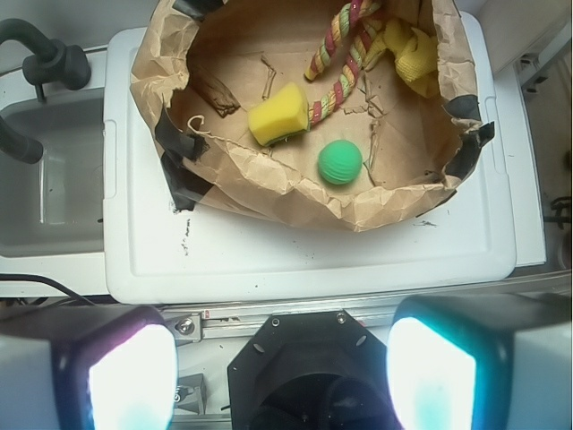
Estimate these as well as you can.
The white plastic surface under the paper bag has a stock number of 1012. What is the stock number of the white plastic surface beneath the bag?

Its stock number is 1012.

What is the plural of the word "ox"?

Oxen

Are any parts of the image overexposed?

Yes, the glowing areas at the bottom left and bottom right are washed out to white.

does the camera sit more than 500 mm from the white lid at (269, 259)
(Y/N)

N

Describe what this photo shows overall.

A torn brown paper bag sits on a white plastic surface, with dark tape on parts of it and several small colourful items inside. A grey sink with a dark tap is at the left. Parts of the gripper, with two brightly glowing ends, fill the bottom of the view.

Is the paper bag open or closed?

The paper bag is open.

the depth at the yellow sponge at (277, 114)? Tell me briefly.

The camera sees the yellow sponge at (277, 114) at a depth of 259 mm.

